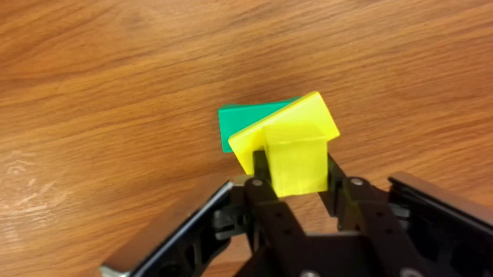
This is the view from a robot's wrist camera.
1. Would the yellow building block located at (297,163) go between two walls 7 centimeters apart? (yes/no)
yes
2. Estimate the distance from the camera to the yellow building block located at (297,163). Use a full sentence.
From the viewpoint of this photo, the yellow building block located at (297,163) is 14.3 centimeters away.
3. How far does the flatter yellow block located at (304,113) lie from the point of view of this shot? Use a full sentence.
The distance from the camera to the flatter yellow block located at (304,113) is 16.2 centimeters.
